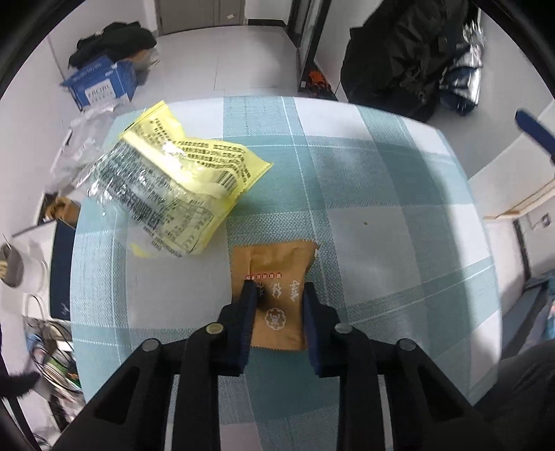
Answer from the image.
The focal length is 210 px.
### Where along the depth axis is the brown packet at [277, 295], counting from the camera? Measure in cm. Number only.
11.3

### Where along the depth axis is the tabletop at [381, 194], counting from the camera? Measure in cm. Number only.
16.6

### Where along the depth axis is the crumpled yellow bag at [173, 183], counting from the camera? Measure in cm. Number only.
12.5

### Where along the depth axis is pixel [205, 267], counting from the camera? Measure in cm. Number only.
12.8

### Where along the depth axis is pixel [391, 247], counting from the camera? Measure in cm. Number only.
15.1

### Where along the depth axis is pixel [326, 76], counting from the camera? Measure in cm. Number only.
79.2

